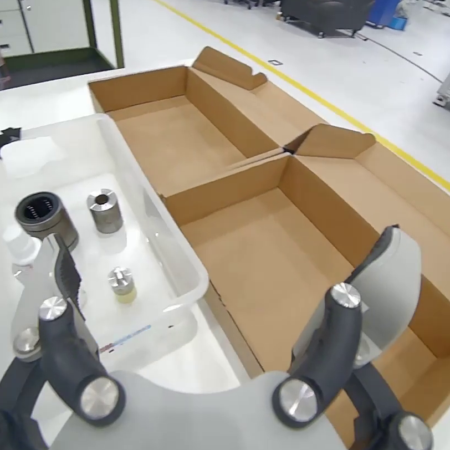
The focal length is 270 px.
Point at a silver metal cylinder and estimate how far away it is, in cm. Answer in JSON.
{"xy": [102, 204], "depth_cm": 35.3}
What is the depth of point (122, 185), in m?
0.420
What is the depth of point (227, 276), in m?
0.341
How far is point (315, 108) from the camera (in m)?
1.976
